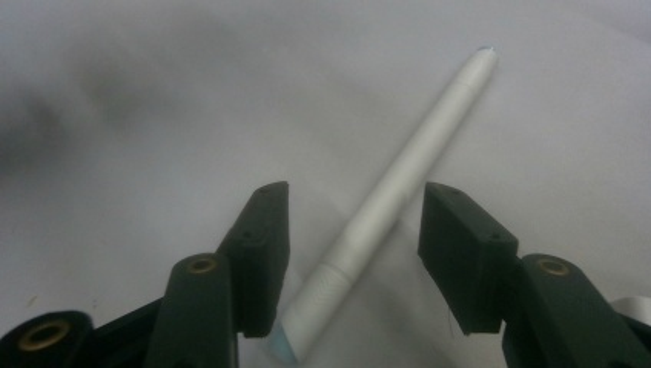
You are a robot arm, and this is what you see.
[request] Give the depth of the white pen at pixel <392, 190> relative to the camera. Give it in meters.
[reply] 0.118 m
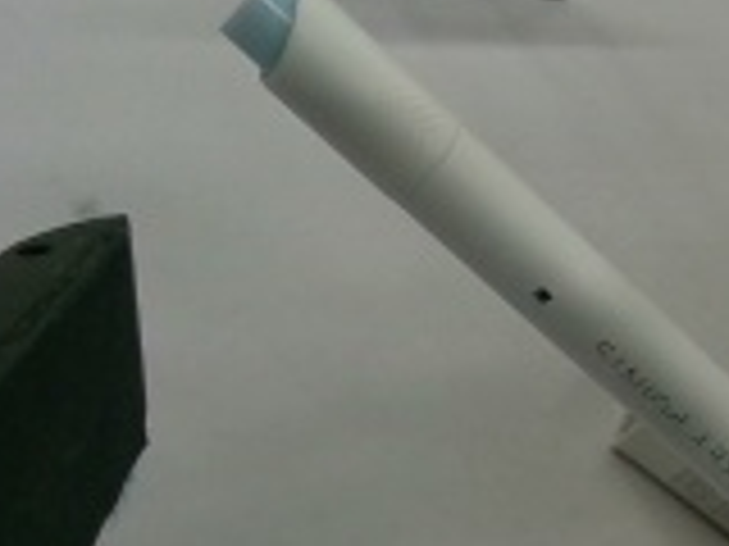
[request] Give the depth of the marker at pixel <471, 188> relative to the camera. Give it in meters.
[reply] 0.120 m
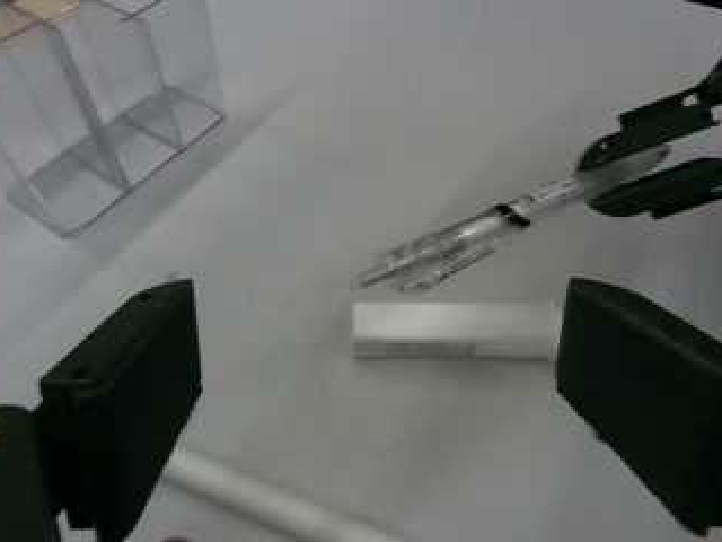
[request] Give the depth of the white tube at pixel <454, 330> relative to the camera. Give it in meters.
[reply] 0.208 m
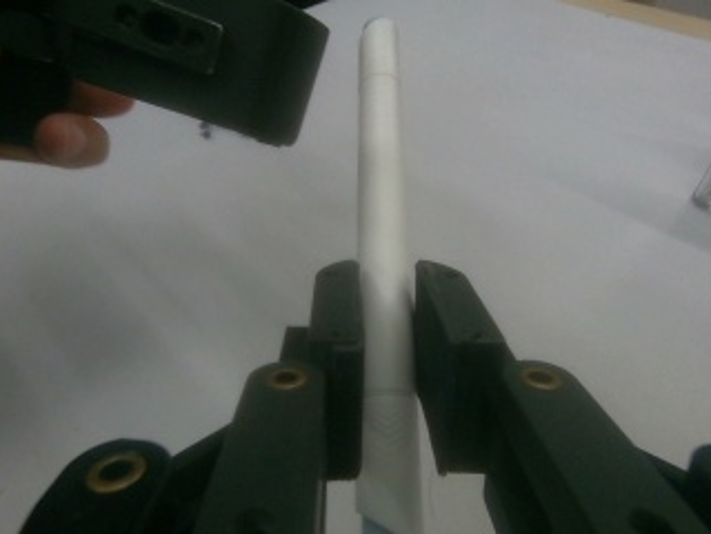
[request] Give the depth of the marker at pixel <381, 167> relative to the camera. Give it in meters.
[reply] 0.103 m
